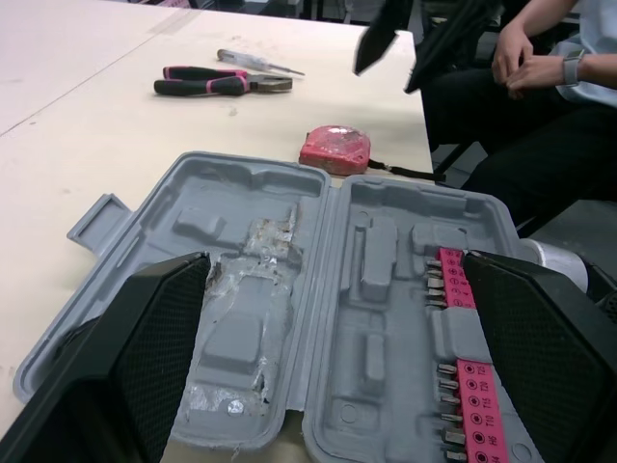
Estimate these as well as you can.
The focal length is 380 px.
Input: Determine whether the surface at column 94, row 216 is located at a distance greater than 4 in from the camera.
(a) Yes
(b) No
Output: a
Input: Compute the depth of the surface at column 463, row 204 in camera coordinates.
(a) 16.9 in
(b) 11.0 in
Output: b
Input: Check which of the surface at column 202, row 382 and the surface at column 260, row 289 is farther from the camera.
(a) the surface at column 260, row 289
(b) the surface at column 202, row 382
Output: a
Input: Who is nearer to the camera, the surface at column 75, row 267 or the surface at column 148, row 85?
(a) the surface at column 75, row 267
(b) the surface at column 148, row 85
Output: a
